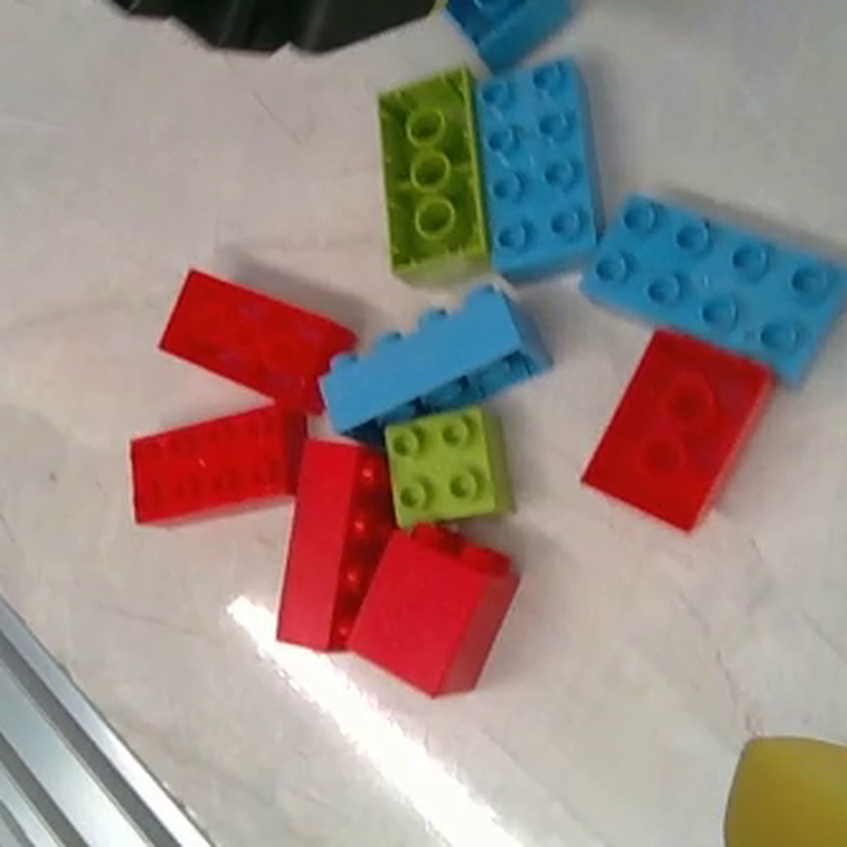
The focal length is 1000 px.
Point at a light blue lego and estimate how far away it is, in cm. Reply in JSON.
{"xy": [741, 290], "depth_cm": 26.5}
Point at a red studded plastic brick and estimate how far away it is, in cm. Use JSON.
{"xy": [691, 404], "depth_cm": 26.5}
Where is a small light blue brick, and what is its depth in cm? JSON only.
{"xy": [510, 3], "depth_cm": 31.4}
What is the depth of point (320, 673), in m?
0.33
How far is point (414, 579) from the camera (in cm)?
28.6
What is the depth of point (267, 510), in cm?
35.1
